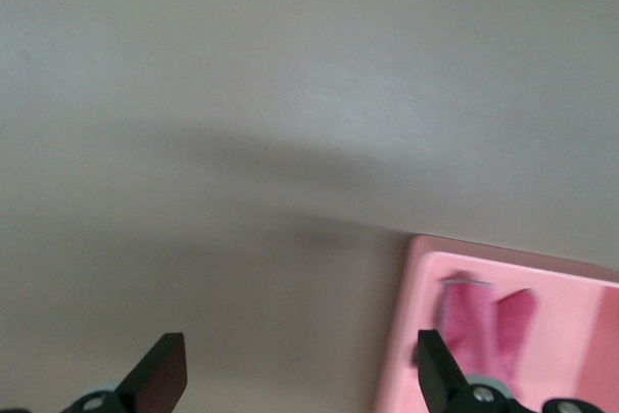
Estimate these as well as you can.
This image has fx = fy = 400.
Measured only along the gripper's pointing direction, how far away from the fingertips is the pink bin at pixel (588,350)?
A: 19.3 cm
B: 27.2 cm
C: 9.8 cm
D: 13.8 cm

B

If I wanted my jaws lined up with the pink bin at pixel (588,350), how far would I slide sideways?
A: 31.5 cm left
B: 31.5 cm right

B

